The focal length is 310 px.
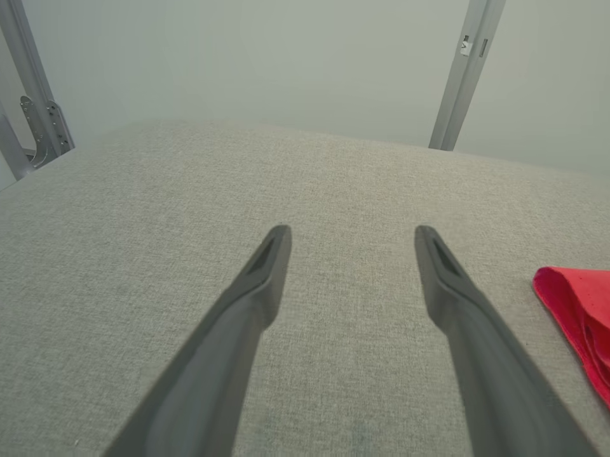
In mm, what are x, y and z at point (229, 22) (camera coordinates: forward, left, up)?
(667, 161, 449)

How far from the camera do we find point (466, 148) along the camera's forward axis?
733 millimetres

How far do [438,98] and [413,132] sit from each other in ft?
0.32

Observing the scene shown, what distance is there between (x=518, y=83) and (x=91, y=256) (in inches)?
32.24

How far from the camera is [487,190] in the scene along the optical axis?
1.091 feet

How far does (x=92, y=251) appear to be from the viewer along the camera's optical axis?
25.1cm

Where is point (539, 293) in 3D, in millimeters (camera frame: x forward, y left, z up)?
(211, -177, -50)

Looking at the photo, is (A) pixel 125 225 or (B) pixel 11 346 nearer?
(B) pixel 11 346

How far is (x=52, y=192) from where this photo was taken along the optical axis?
31.6 cm

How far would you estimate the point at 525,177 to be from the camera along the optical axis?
370mm

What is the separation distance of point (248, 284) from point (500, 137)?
0.83 metres

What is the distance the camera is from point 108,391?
178mm

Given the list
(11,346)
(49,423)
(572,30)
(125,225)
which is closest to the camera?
(49,423)

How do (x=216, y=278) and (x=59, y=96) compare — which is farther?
(x=59, y=96)

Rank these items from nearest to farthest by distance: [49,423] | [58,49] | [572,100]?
[49,423]
[572,100]
[58,49]

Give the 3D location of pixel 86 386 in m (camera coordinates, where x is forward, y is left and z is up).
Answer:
(0.180, 0.118, -0.086)

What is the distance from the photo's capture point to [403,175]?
35.0 cm

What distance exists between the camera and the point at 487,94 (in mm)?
649

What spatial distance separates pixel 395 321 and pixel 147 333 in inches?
6.17

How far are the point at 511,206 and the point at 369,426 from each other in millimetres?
273

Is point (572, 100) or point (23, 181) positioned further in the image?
point (572, 100)

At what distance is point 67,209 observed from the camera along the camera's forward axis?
0.962 feet

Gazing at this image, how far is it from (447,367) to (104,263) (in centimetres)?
24.8
